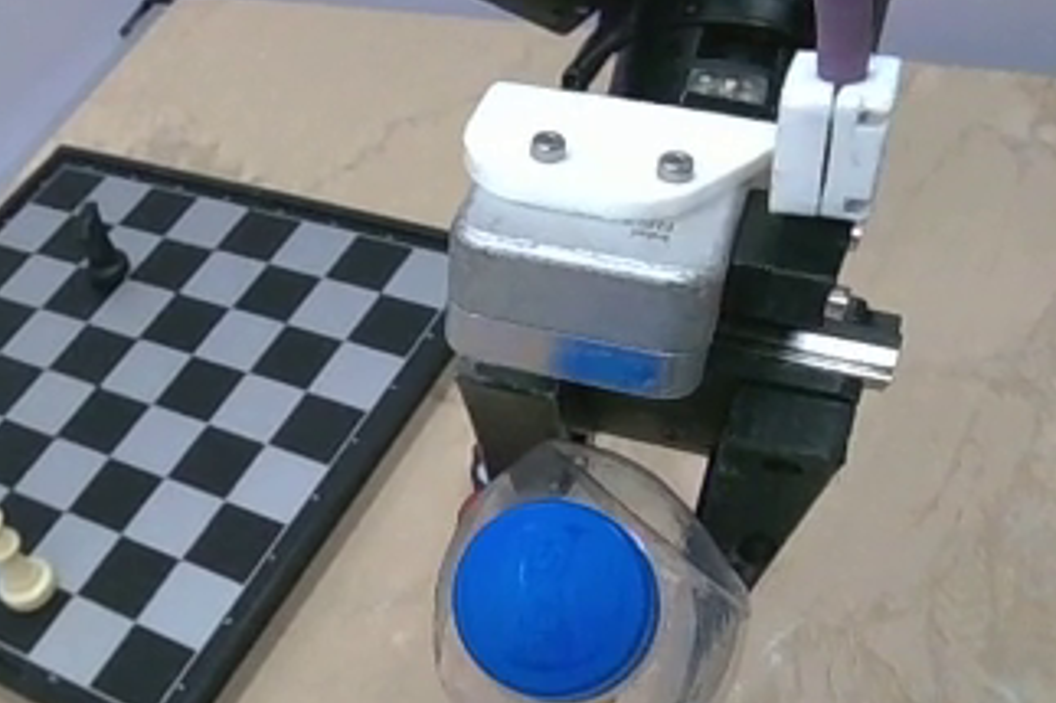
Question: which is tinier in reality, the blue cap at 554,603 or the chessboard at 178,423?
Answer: The blue cap

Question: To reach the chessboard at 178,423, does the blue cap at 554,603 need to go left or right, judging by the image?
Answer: Left

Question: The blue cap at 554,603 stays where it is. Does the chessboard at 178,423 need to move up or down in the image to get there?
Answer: Down

